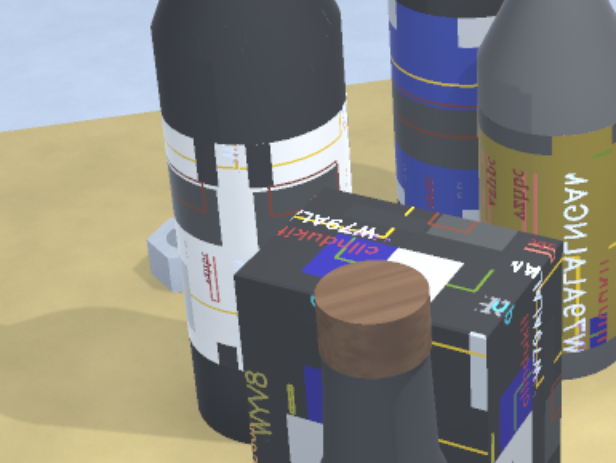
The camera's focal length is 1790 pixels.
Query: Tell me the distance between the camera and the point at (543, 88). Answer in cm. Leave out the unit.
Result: 73.2
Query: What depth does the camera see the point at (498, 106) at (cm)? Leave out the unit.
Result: 74.9
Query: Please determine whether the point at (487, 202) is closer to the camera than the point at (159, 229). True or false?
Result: true
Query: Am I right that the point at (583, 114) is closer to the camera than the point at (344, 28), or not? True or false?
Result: true
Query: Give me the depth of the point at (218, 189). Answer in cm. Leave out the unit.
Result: 71.7
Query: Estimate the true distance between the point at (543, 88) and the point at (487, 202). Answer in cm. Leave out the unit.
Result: 7.1
